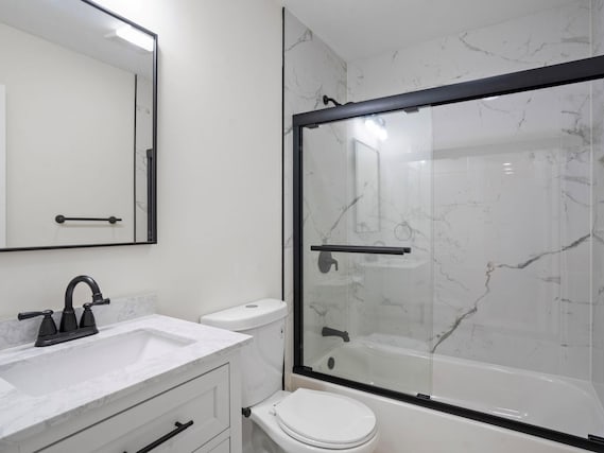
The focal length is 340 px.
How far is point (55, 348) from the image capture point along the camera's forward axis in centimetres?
95

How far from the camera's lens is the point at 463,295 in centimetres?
224

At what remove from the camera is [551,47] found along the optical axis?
2032 mm

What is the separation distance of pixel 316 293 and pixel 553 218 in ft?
4.95

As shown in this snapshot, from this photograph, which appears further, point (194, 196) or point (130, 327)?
point (194, 196)

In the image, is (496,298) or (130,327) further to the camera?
(496,298)

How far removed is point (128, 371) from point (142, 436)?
146 mm

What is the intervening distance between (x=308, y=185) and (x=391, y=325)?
100 cm

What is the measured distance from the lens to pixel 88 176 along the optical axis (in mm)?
1149

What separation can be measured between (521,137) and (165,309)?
2228mm

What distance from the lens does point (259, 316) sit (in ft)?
5.03

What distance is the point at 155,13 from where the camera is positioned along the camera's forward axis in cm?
135

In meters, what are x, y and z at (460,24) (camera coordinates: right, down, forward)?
(1.05, -1.34, 2.20)

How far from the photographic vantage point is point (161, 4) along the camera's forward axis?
4.52 feet

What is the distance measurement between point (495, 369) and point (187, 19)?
254 centimetres

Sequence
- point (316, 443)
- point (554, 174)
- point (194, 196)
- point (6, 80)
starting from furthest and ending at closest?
point (554, 174)
point (194, 196)
point (316, 443)
point (6, 80)

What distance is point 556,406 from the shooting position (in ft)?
5.84

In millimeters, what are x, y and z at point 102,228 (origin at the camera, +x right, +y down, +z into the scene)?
(-683, 7, 1182)

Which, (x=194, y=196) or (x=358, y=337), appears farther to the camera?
(x=358, y=337)

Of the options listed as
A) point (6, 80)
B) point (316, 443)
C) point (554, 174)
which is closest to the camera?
point (6, 80)

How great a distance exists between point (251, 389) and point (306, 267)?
787mm

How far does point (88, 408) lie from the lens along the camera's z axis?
664 millimetres

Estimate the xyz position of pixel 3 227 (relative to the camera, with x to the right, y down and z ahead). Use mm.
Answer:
(-827, 3, 967)
